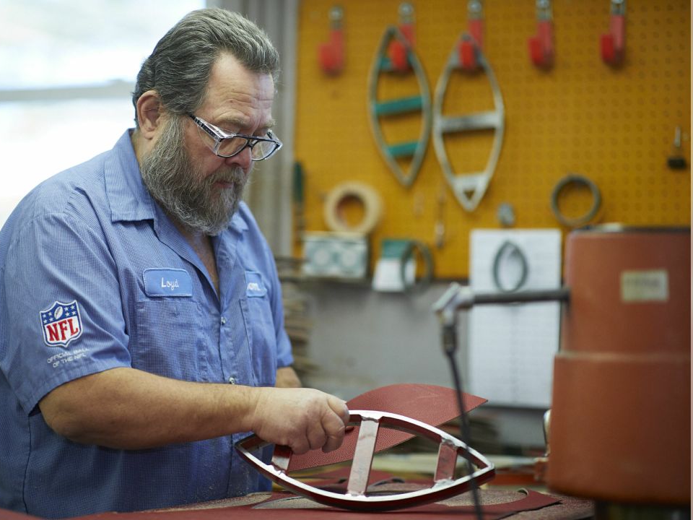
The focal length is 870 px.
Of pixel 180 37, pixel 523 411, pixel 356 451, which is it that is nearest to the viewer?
pixel 356 451

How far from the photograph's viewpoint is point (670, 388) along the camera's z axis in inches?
32.6

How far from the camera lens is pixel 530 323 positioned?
111 inches

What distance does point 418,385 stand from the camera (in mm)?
1296

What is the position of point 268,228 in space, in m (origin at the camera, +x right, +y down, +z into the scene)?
(-0.28, -0.11, 3.12)

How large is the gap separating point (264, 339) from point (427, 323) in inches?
60.0

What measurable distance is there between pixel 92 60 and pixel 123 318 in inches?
97.1

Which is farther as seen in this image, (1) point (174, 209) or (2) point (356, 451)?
(1) point (174, 209)

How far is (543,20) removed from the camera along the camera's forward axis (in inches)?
110

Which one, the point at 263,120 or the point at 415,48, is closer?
the point at 263,120

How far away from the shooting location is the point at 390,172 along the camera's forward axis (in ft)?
9.99

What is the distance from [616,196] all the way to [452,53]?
27.8 inches

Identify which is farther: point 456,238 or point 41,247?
point 456,238

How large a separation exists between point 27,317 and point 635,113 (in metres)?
2.17

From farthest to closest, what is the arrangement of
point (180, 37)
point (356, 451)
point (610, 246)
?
point (180, 37) > point (356, 451) > point (610, 246)

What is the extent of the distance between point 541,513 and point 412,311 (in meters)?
1.91

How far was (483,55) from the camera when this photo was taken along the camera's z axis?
288 centimetres

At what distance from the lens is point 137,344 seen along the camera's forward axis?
1.26 meters

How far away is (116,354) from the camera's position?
3.84 feet

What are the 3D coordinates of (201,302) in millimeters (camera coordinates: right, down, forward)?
(-231, 67, 1376)

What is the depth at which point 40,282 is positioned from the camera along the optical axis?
117cm

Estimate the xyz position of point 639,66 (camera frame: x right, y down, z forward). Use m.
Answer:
(0.91, -0.60, 2.77)

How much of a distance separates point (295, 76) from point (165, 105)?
177 centimetres
